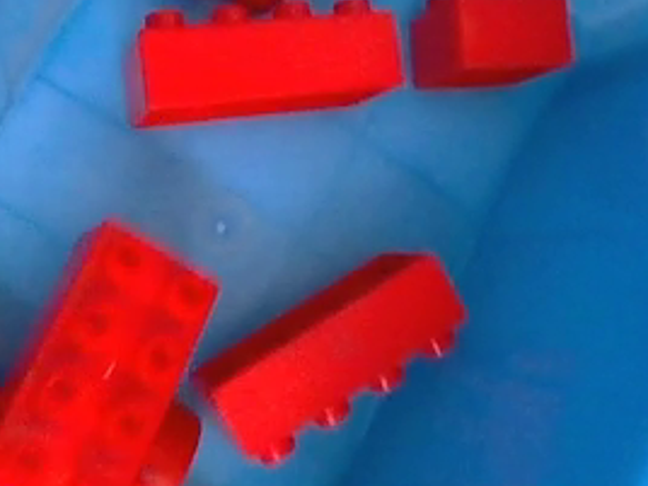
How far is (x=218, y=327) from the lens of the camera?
0.248 metres

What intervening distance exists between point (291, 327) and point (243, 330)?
22 mm

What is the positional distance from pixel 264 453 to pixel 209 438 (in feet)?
0.095

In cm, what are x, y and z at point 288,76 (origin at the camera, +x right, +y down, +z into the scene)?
(-0.8, -3.9, 22.3)

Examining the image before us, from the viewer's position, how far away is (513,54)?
243mm

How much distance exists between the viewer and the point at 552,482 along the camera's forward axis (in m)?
0.183

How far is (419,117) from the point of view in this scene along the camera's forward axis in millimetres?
267

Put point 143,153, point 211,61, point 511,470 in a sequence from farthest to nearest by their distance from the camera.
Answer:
point 143,153 > point 211,61 > point 511,470

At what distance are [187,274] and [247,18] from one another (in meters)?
0.065

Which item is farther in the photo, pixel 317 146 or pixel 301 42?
pixel 317 146

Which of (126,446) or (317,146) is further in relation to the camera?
(317,146)

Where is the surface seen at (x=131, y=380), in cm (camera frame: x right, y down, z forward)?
(-4.1, 2.9, 20.2)

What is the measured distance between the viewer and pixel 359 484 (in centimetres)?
24.8

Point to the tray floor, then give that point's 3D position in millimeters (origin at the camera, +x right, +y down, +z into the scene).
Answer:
(8, 238), at (-79, -1, 232)

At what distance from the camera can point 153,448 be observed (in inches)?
8.15

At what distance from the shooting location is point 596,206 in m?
0.224

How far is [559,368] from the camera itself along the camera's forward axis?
0.201 metres

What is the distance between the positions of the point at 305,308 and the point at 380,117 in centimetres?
5.8
